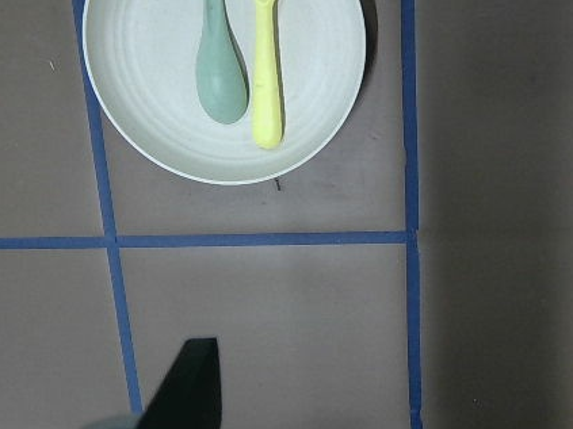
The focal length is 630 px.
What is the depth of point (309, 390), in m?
0.53
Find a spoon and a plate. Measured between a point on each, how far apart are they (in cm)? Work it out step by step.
Spoon: pixel (221, 79), depth ≈ 46.2 cm
Plate: pixel (145, 0), depth ≈ 46.2 cm
Gap across the image ≈ 8.0 cm
Depth gap = 46.2 − 46.2 = 0.0 cm
Straight-line distance = √(gap across the image² + depth gap²) = √(8.0² + 0.0²) = 8.0 cm
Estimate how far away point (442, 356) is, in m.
0.51
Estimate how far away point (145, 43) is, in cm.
46.9
